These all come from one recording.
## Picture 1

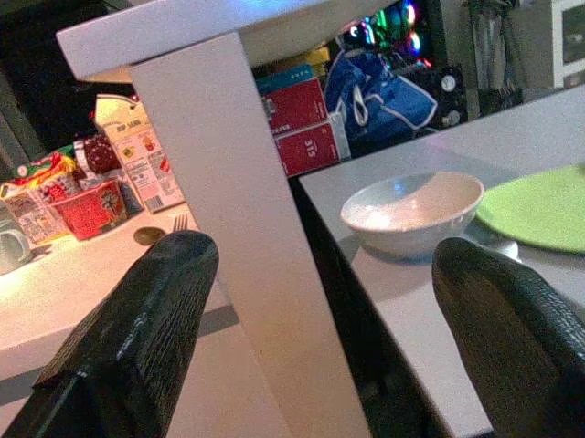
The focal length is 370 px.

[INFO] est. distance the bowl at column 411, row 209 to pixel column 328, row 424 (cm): 28.8
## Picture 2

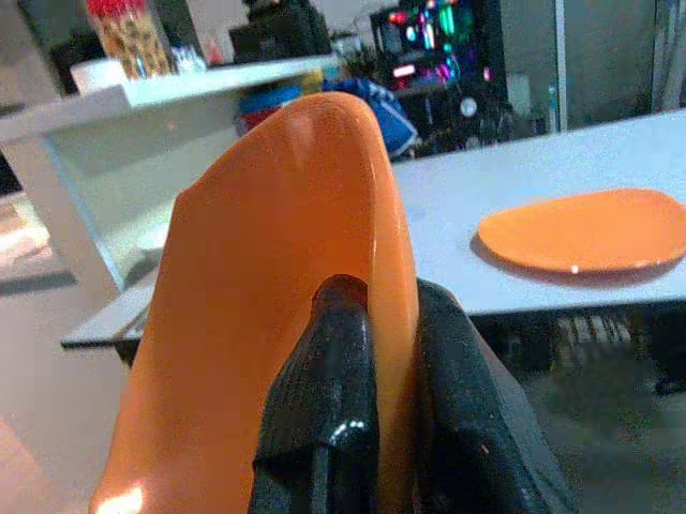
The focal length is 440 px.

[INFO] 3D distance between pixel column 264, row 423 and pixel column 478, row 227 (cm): 57.4
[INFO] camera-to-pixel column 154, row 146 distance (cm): 88.0
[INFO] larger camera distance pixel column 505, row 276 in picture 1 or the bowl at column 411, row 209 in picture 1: bowl at column 411, row 209 in picture 1
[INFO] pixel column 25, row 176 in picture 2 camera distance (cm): 71.4
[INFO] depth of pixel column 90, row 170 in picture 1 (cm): 71.8
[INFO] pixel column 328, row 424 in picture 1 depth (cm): 46.1
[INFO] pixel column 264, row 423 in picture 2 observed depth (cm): 6.2
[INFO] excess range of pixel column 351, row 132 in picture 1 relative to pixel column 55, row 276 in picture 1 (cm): 39.7
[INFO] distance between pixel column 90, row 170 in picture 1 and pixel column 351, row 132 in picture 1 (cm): 58.8
